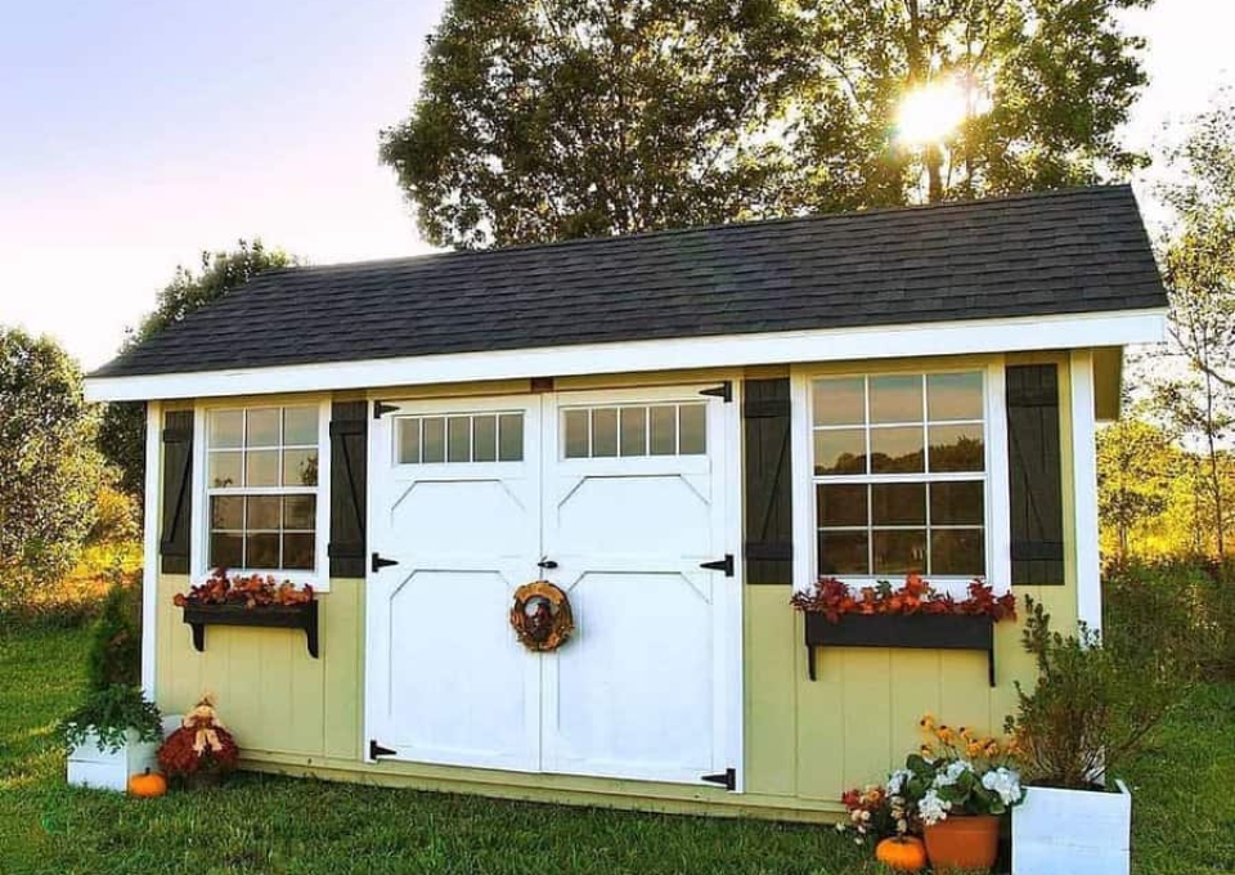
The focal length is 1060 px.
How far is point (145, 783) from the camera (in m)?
5.383
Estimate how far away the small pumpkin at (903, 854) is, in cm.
413.3
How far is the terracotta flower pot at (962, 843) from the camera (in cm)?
407.4
